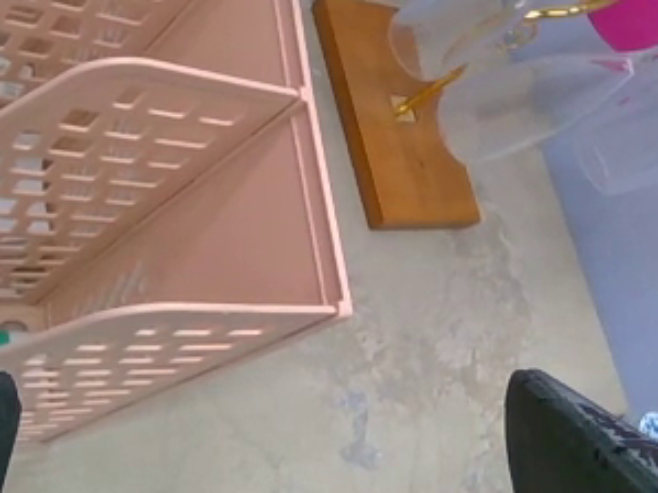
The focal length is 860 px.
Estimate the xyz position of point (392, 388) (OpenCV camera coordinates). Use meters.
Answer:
(0.049, 0.109, 0.662)

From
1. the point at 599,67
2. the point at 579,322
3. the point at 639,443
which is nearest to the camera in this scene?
the point at 639,443

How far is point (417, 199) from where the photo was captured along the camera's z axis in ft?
2.371

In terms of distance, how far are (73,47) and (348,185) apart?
0.341m

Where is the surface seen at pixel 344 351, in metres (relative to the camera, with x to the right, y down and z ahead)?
(0.011, 0.078, 0.644)

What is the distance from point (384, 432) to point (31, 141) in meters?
0.409

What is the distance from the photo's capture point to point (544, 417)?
0.125m

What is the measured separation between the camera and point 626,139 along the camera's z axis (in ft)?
2.115

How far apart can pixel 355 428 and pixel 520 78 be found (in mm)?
299

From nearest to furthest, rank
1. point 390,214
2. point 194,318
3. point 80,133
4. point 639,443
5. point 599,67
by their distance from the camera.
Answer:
point 639,443, point 194,318, point 80,133, point 599,67, point 390,214

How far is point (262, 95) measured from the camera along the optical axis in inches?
11.85

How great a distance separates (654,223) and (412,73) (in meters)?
0.298

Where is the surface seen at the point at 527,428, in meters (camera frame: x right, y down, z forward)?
(0.031, 0.028, 0.134)

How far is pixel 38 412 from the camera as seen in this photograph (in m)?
0.376

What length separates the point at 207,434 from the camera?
0.550 m

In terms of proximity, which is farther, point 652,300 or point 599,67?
point 652,300

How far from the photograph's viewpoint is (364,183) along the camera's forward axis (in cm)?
70.6

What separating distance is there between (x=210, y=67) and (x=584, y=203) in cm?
63.1

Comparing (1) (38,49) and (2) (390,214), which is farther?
(2) (390,214)

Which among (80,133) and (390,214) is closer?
(80,133)

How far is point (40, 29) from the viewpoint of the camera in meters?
0.377

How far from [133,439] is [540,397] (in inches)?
16.80

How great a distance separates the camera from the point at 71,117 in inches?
11.79
